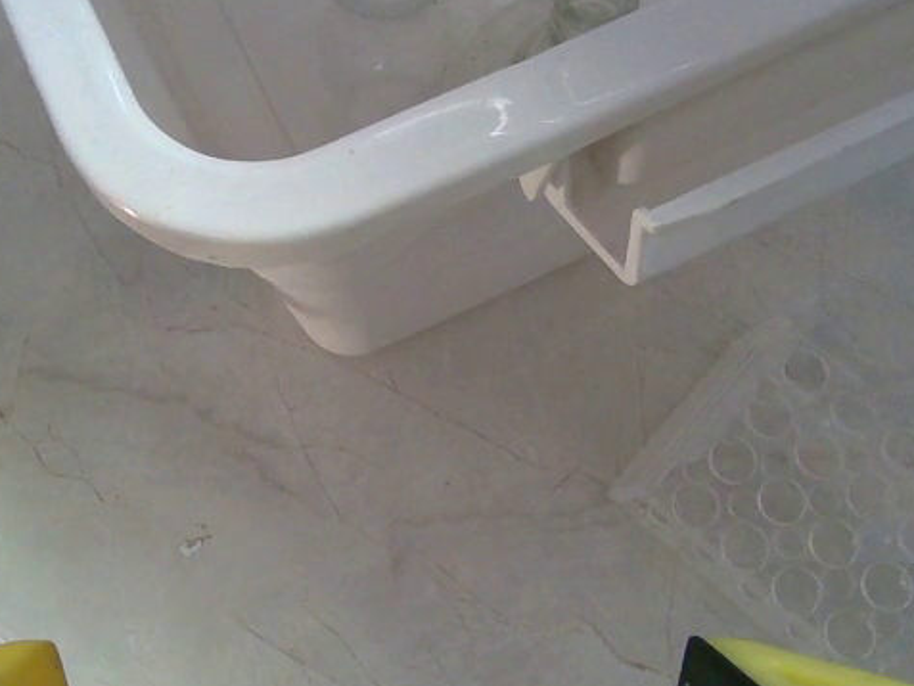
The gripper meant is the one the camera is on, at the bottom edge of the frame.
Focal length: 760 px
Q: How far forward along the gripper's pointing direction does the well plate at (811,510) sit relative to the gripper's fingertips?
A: Something like 125 mm.
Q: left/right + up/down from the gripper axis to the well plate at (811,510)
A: Move 138 mm right and 62 mm down.
